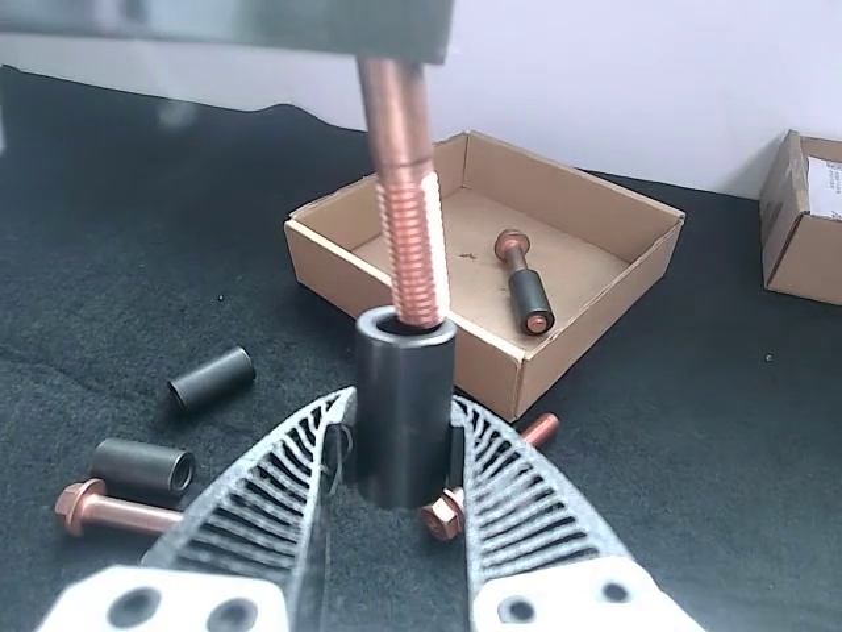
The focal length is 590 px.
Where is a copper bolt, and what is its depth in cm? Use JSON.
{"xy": [83, 503], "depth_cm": 22.0}
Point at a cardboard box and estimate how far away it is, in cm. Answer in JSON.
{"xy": [603, 240], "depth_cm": 36.3}
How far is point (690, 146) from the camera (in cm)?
43.2
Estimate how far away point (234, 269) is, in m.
0.353
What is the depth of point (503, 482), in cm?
10.2
